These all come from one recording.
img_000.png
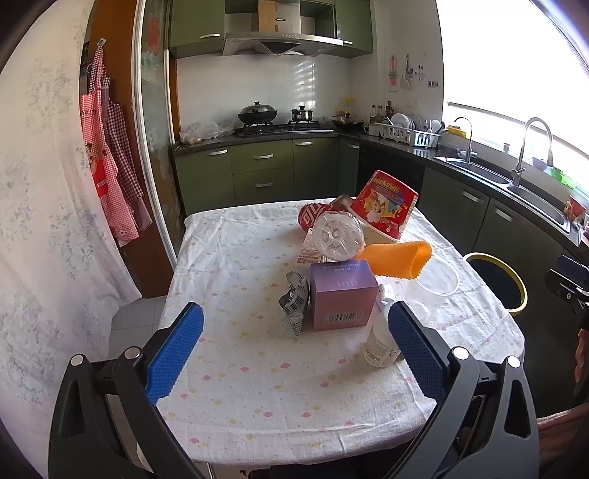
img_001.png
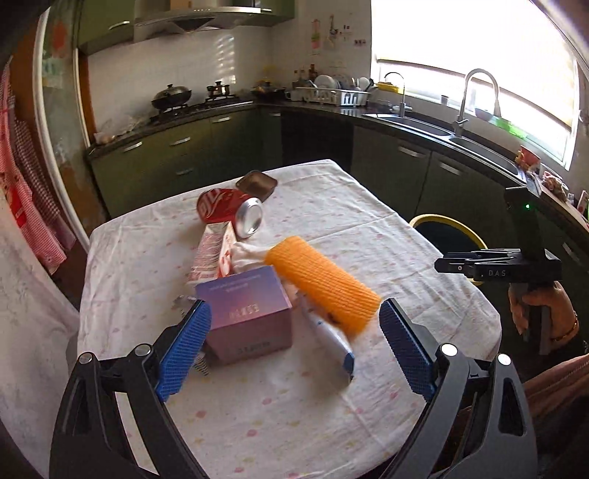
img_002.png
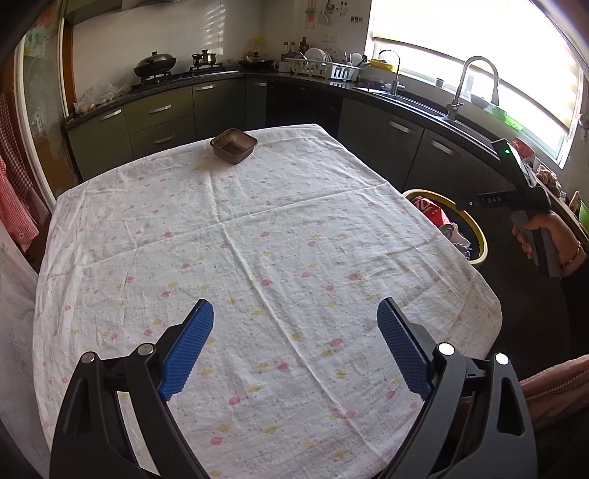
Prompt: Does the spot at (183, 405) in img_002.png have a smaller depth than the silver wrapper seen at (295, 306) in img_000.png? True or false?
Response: true

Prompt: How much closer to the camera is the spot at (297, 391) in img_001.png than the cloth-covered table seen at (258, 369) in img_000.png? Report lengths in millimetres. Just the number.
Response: 54

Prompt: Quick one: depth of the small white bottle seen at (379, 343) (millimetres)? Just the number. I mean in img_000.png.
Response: 214

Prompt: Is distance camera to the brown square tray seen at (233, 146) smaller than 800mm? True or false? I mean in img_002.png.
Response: true

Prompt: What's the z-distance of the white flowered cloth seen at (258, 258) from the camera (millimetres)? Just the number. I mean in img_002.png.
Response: 237

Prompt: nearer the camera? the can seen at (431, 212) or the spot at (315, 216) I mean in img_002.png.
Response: spot at (315, 216)

